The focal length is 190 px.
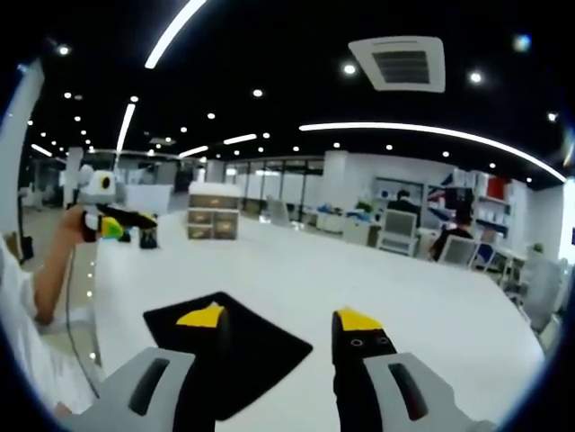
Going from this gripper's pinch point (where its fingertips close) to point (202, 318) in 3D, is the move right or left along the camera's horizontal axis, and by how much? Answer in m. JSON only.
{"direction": "left", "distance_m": 0.053}

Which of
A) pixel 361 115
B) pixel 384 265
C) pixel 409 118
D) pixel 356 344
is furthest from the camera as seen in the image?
pixel 361 115

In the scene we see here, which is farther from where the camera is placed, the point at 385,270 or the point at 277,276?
the point at 385,270

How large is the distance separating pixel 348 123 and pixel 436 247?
2853mm

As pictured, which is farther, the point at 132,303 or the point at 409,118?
the point at 409,118

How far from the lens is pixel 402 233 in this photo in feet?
6.65

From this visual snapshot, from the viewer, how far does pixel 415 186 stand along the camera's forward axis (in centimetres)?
406.1

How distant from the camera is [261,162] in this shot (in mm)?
5539

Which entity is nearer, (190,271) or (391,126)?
(190,271)

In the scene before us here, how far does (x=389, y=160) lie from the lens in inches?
177.48

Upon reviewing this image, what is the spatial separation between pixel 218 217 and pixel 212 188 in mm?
130

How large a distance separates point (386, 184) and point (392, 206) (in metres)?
2.89

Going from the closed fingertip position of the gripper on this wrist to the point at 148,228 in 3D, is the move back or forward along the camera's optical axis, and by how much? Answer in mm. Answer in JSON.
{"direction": "forward", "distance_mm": 165}

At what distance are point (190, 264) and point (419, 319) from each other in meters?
0.66

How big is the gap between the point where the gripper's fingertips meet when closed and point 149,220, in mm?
313

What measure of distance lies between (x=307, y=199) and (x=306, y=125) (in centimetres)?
234.5

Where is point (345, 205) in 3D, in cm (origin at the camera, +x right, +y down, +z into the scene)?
(180.2, -50.1, 531.7)

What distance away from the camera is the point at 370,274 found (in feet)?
2.03

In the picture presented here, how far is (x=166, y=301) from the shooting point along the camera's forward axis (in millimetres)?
325

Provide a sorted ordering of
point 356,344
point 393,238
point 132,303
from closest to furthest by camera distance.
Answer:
point 356,344, point 132,303, point 393,238

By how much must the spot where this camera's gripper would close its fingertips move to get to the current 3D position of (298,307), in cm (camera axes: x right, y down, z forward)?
(2.3, 13.3, 26.8)

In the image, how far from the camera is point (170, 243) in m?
0.69

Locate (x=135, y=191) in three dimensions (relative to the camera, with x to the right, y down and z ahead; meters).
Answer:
(-1.015, -0.217, 1.006)

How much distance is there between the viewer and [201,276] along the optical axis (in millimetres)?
474

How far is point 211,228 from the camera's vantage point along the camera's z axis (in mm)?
793

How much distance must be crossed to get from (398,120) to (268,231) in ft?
11.96

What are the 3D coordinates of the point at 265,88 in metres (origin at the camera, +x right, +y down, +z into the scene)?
(-0.310, -2.338, 2.716)
